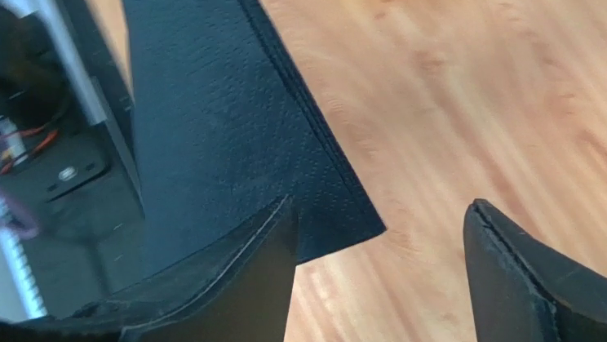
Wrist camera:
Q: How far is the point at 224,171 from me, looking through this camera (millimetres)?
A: Estimated at 174 mm.
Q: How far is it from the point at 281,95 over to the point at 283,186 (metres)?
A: Approximately 0.030 m.
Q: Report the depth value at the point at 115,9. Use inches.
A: The point at 115,9 sits about 23.1 in away.
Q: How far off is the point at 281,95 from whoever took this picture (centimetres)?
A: The point at 281,95 sits about 15.6 cm away.
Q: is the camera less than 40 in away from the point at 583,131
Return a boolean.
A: true
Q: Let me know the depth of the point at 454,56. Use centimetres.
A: The camera is 50.8 cm from the point at 454,56.
